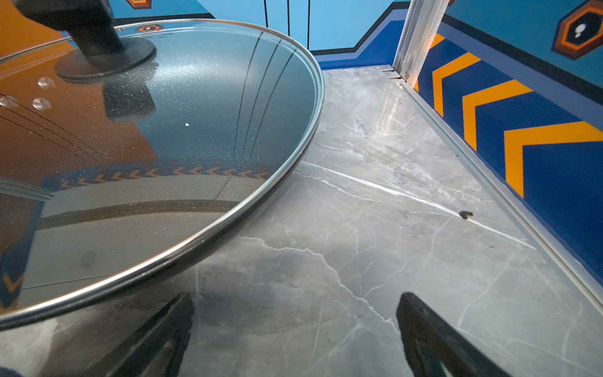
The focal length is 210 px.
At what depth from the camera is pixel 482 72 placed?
11.61 inches

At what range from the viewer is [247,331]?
0.472 feet

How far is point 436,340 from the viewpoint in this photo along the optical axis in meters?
0.071

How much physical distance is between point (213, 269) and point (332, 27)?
41.0 cm

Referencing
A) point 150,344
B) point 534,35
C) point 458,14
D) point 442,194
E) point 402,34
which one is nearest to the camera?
point 150,344

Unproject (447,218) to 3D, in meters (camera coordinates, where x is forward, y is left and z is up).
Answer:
(0.195, -0.141, -0.029)

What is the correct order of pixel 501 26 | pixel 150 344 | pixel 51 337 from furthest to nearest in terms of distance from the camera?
1. pixel 501 26
2. pixel 51 337
3. pixel 150 344

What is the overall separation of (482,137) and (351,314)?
0.317 meters

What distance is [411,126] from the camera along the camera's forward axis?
27.9 cm

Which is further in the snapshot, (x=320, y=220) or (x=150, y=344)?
(x=320, y=220)

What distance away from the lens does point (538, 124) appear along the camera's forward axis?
0.240 metres

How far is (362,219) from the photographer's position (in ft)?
0.640

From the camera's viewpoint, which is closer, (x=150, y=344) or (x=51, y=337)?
(x=150, y=344)

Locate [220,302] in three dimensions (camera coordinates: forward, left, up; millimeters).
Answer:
(155, 54, -81)

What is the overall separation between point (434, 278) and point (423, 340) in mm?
105

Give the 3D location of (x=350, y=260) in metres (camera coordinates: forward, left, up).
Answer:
(0.172, -0.045, -0.058)

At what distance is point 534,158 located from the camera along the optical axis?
0.247 meters

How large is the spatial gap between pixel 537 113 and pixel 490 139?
57mm

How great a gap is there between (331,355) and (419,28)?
0.471 meters

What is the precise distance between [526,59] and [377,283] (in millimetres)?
302

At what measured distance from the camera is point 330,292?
6.21 inches

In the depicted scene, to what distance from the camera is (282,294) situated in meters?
0.157
